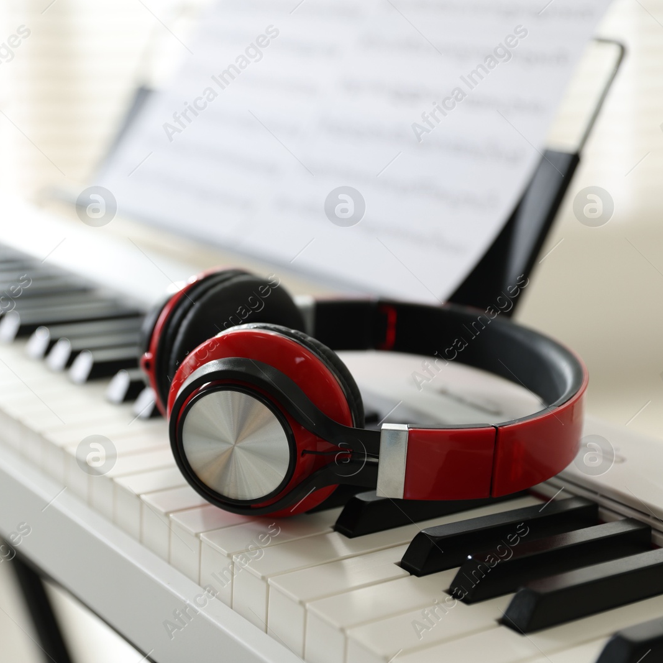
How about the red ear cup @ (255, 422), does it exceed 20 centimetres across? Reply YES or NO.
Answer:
NO
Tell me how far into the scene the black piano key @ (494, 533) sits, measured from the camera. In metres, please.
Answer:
0.524 metres
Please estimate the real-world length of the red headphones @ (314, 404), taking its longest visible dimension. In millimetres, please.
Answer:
159 millimetres
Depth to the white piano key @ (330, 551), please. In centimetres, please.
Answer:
52.4 centimetres
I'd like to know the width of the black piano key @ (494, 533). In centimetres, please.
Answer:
1.1 centimetres
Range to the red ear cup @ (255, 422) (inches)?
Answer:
20.2 inches
